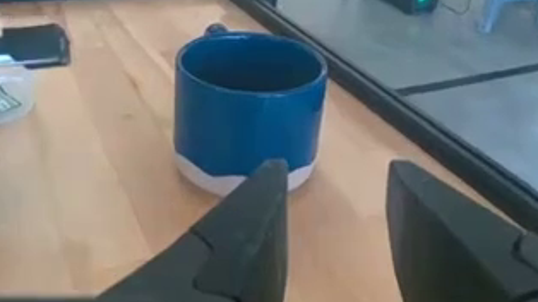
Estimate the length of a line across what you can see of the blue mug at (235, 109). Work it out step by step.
Physical span ≈ 9.5 cm
Opposite edges: (175, 108), (323, 112)
Apparent span = √((323 - 175)² + (112 - 108)²) = 148 px
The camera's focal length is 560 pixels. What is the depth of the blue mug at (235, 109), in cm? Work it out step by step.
Distance from the camera = focal length · physical span / apparent span = 560 · 9.5 / 148 = 35.9 cm
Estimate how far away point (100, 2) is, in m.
0.692
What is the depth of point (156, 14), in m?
0.667
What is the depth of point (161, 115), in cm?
45.7
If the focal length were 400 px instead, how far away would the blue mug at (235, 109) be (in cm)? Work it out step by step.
Distance from the camera = focal length · physical span / apparent span = 400 · 9.5 / 148 = 25.7 cm
